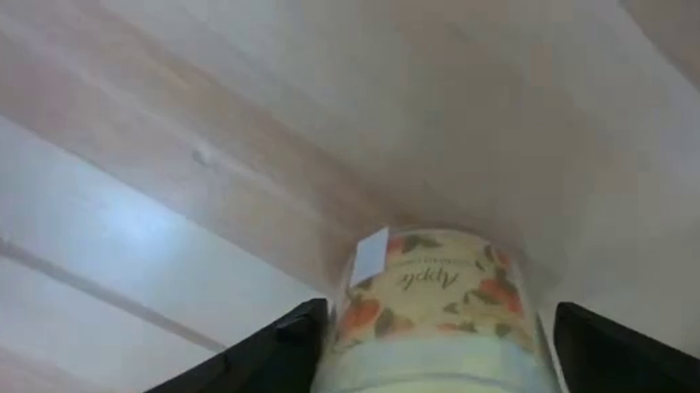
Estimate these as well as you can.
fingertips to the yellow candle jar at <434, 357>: 0.031 meters
